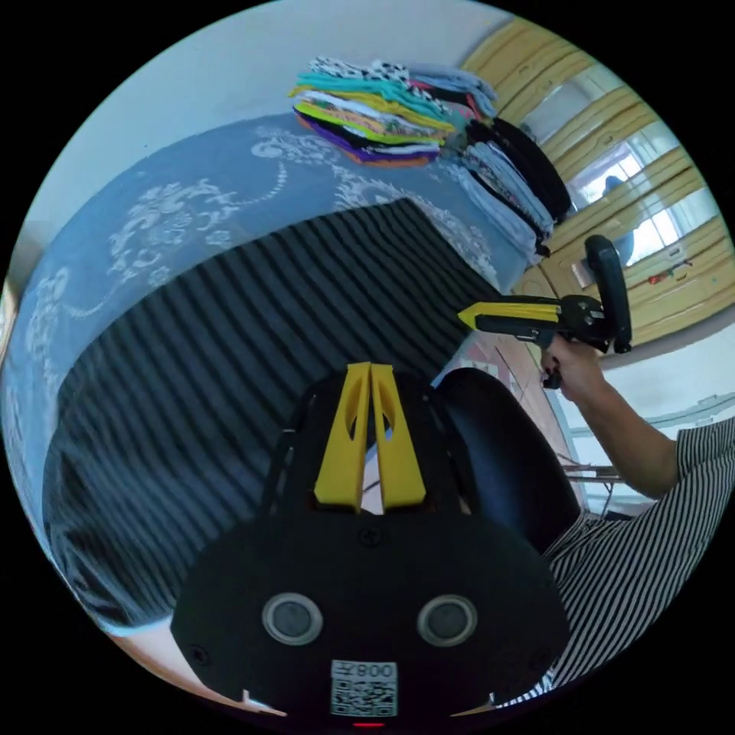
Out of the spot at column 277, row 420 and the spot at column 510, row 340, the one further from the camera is the spot at column 510, row 340.
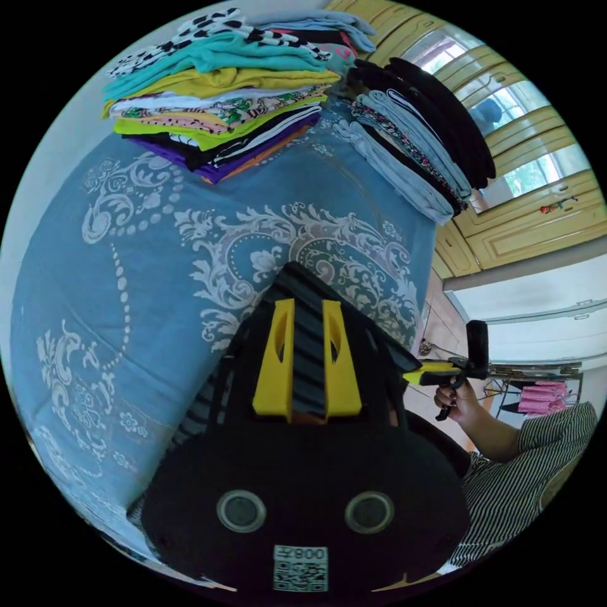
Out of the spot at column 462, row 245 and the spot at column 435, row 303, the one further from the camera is the spot at column 435, row 303.
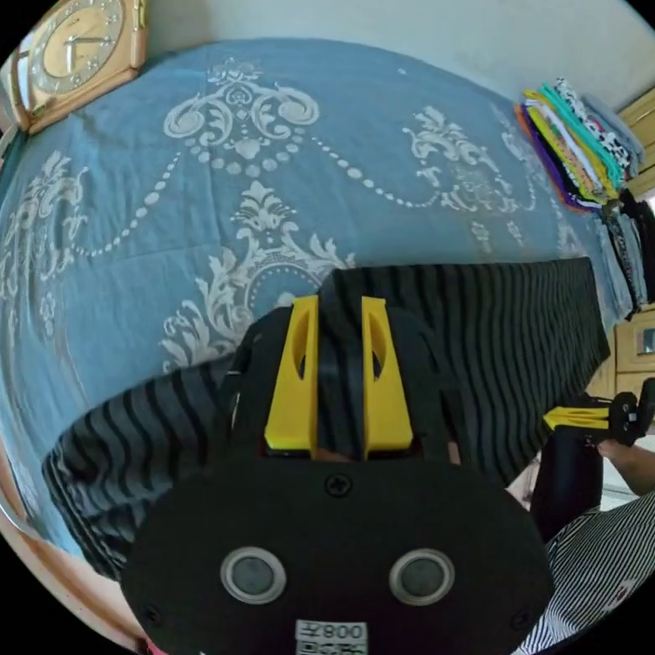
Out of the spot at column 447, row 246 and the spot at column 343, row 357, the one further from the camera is the spot at column 447, row 246.
